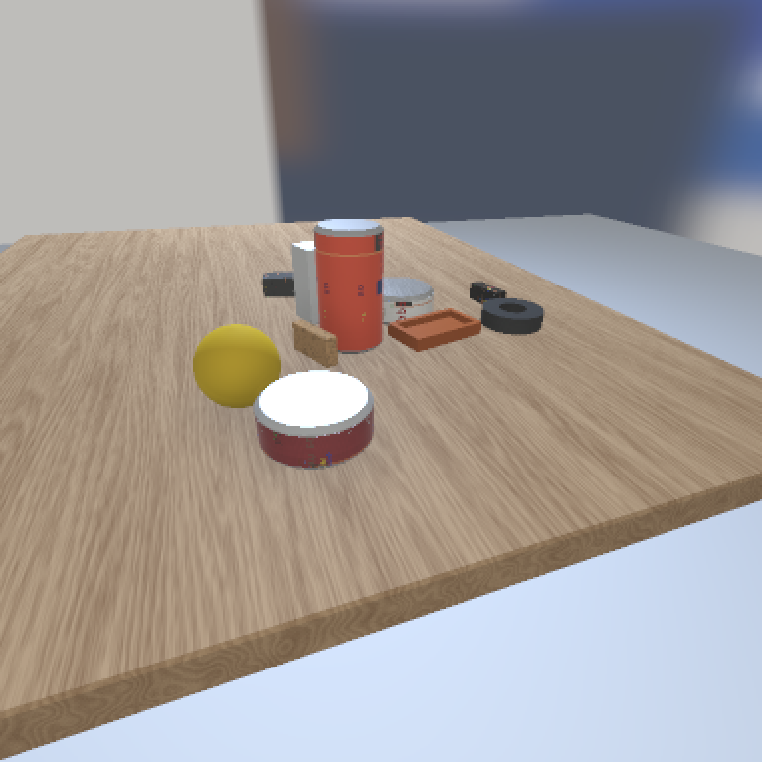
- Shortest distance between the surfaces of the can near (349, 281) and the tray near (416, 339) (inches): 0.4 in
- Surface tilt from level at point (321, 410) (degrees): 0 deg
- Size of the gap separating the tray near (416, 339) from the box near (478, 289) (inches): 2.7 in
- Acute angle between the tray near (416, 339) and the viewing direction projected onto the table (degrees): 56 deg
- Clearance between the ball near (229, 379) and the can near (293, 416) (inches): 0.3 in
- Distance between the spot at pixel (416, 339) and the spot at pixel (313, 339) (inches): 4.1 in
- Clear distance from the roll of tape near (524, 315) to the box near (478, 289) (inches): 0.3 in
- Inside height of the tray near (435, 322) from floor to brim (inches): 0.3 in
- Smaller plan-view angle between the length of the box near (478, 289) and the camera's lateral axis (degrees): 61 deg
